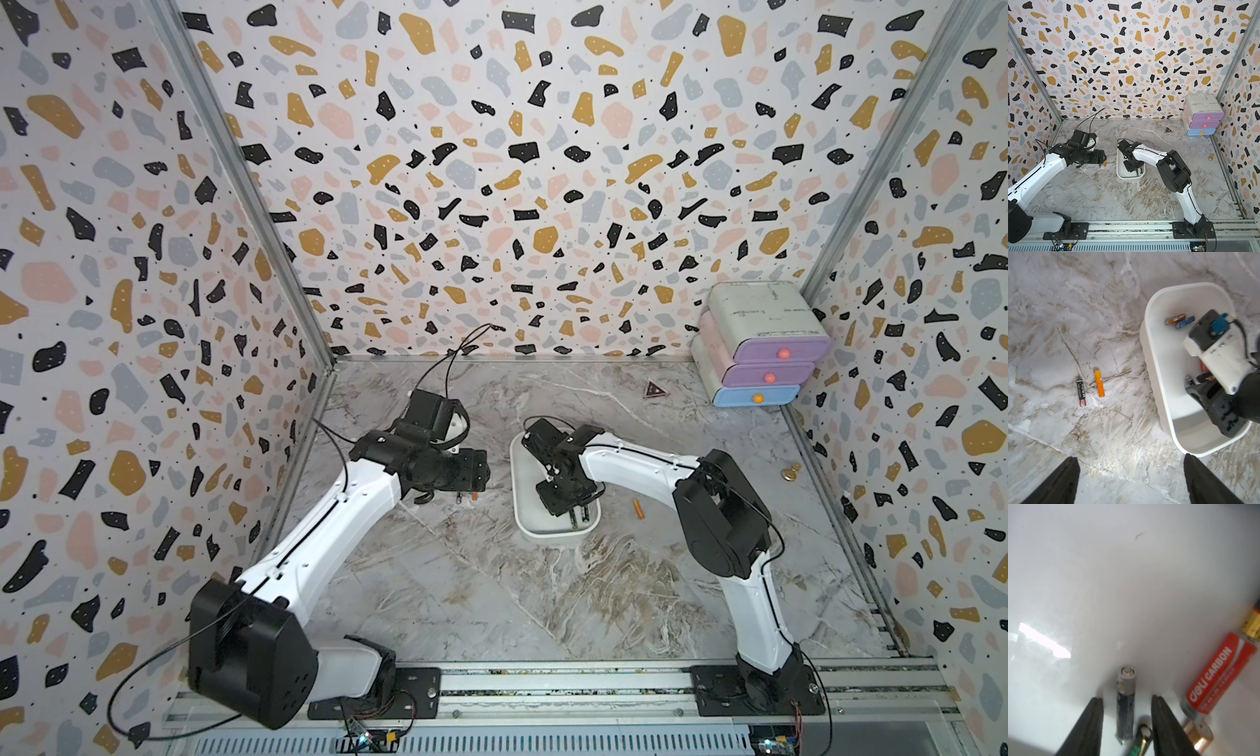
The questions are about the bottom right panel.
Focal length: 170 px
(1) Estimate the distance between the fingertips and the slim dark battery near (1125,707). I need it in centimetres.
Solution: 0.6 centimetres
